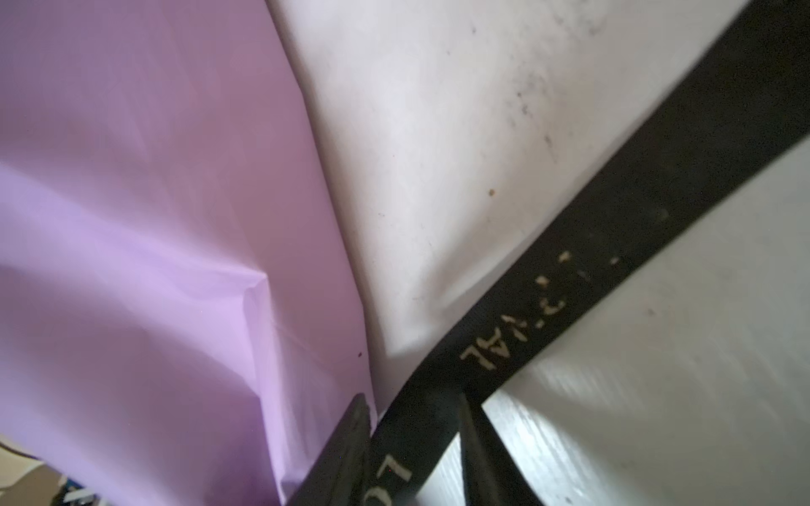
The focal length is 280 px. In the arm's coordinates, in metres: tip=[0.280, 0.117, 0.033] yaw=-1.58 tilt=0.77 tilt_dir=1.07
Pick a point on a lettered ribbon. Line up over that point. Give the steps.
Lettered ribbon: at (614, 227)
Spot straight below the gripper: (433, 389)
Error right in the image ~ 0.048 m
Error up in the image ~ 0.057 m
Image right, in the arm's axes = (cos(yaw), sin(yaw)) = (cos(-1.58), sin(-1.58)) = (-0.009, -1.000)
Image up, in the arm's axes = (-sin(yaw), cos(yaw)) = (1.000, -0.009)
Move = error right * image right + error up * image up = 0.048 * (-0.009, -1.000) + 0.057 * (1.000, -0.009) = (0.057, -0.049) m
Goal = tip + move = (0.280, 0.117) + (0.057, -0.049) = (0.337, 0.068) m
Length of the move = sqrt(0.057**2 + (-0.049)**2) = 0.075 m
Lined up already (within 0.02 m)? 0.075 >= 0.02, so no
